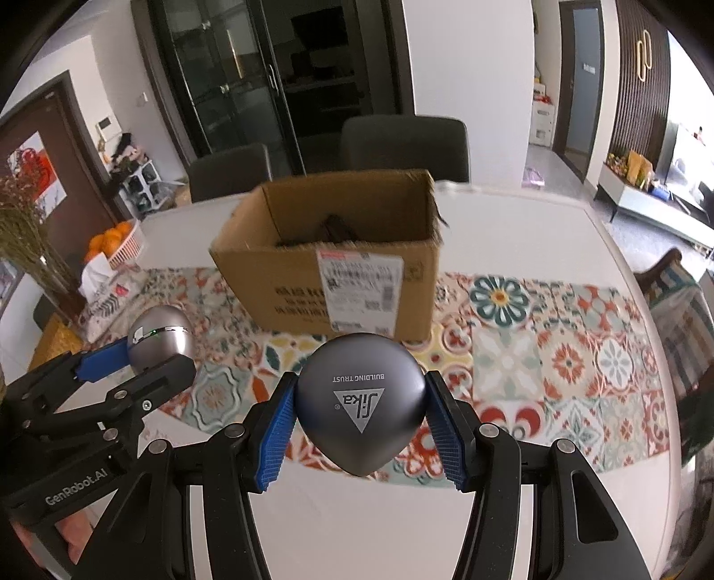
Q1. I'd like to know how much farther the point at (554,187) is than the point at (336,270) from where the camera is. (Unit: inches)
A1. 63.4

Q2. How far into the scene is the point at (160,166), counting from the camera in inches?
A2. 58.2

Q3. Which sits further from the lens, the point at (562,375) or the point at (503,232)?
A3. point at (503,232)

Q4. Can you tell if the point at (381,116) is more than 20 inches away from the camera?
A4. yes

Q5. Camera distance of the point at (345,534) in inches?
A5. 8.2

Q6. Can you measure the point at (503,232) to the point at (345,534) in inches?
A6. 20.2

